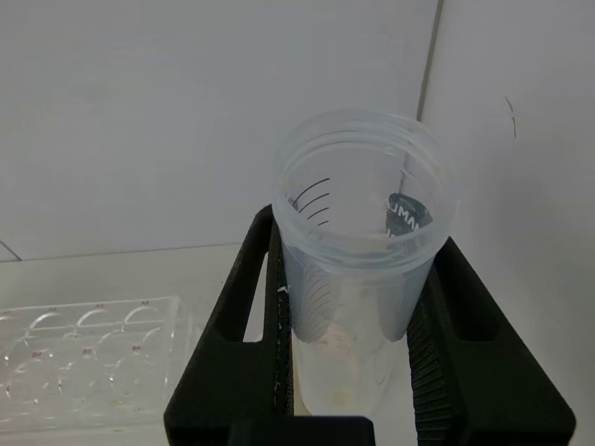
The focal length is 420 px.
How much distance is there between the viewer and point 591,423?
0.143 metres

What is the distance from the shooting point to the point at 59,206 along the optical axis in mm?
388

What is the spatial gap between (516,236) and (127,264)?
0.375 meters

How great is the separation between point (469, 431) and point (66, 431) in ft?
1.179

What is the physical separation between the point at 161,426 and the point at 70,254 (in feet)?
0.701

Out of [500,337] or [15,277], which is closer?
[500,337]

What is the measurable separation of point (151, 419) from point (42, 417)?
89 millimetres

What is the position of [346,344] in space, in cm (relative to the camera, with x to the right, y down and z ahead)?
(1.6, 4.1, 14.1)

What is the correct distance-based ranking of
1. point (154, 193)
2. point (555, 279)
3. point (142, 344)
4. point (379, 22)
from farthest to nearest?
point (154, 193) > point (142, 344) > point (379, 22) > point (555, 279)

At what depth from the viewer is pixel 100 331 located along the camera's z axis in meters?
0.319

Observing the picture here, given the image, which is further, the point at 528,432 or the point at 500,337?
the point at 500,337

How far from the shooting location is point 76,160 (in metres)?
0.346

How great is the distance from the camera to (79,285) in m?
0.428

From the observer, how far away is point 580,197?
0.142 m

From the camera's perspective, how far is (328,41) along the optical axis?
10.89 inches

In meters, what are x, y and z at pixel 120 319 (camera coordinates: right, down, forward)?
(-0.135, 0.074, 0.324)

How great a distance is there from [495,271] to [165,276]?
32.1 centimetres

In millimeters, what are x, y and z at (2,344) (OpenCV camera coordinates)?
(-225, 92, 323)

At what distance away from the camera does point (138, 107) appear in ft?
1.015

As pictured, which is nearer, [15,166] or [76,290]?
[15,166]

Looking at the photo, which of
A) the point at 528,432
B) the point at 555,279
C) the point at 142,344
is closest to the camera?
the point at 528,432

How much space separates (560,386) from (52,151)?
0.366 m

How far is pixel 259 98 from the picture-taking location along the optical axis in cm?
30.8
